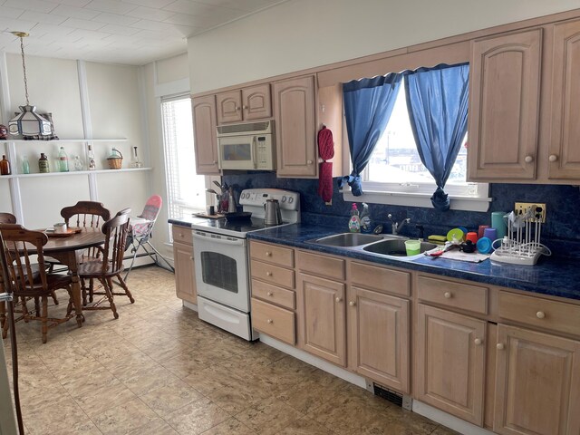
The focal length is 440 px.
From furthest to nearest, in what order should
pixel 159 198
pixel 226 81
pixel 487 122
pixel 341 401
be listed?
pixel 159 198, pixel 226 81, pixel 341 401, pixel 487 122

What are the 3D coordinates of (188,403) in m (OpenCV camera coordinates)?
(-0.63, 1.15, 2.74)

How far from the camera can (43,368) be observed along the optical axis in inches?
129

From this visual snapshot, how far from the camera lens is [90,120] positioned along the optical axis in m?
5.47

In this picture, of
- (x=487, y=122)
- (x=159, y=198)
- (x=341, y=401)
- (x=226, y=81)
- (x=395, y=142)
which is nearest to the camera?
(x=487, y=122)

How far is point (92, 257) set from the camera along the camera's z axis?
475cm

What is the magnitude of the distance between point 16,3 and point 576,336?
405cm

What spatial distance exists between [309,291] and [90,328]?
7.38ft

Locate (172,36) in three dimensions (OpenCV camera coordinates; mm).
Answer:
(-1157, -1783, 4363)

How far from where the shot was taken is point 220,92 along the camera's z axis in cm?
401

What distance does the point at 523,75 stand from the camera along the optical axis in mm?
2141

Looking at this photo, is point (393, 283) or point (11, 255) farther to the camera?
point (11, 255)

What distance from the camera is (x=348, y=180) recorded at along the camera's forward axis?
336cm

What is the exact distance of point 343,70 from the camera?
300 cm

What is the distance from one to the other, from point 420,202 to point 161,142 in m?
3.82

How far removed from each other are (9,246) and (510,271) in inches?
146

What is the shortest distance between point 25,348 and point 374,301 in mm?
2894

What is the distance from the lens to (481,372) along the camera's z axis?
2148mm

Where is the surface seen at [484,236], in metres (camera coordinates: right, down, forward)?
(1.11, 0.11, 2.54)

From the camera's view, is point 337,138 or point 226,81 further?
point 226,81

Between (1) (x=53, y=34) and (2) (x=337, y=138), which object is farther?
(1) (x=53, y=34)

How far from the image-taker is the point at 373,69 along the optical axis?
9.29ft

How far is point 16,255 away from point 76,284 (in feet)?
1.91
